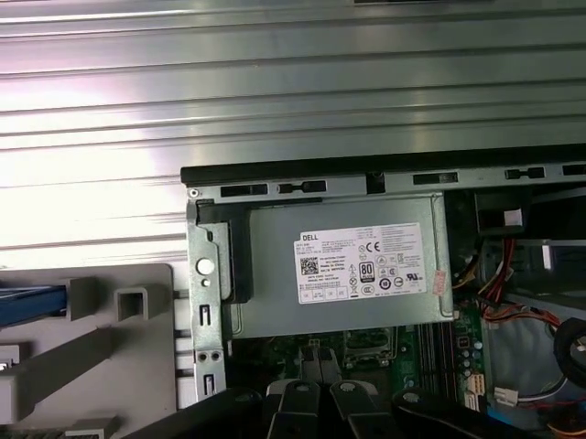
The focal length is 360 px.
(1) pixel [359, 267] further from lens than the disk at [32, 306]
Yes or no?
Solution: No.
(2) Which is the more faraway one, pixel [91, 350] or pixel [275, 273]? Reply in plain English.
Solution: Between pixel [91, 350] and pixel [275, 273], the object deeper in the scene is pixel [91, 350].
(3) Give the depth of the grey holder at [129, 351] relative to the camera. Reply in plain English.
Solution: From the lens, the grey holder at [129, 351] is about 36.0 cm away.
